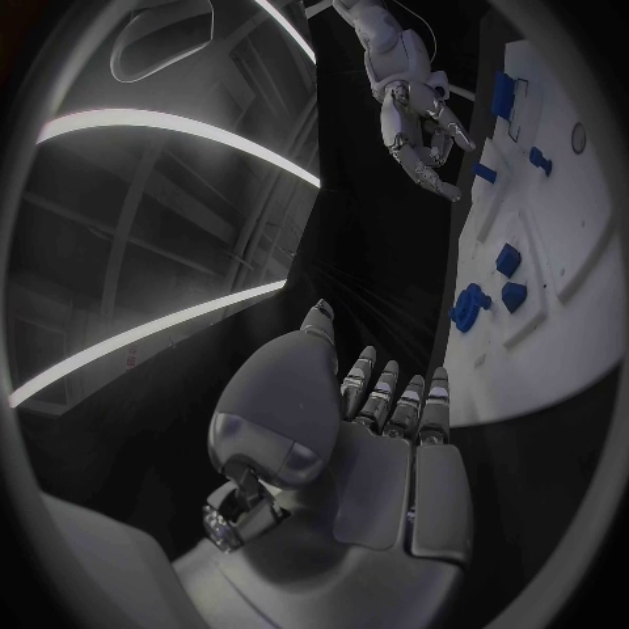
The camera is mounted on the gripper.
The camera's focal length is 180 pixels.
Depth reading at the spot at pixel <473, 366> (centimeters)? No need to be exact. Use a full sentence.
The depth of the spot at pixel <473, 366> is 14 centimetres.

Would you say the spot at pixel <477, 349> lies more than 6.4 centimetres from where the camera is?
yes

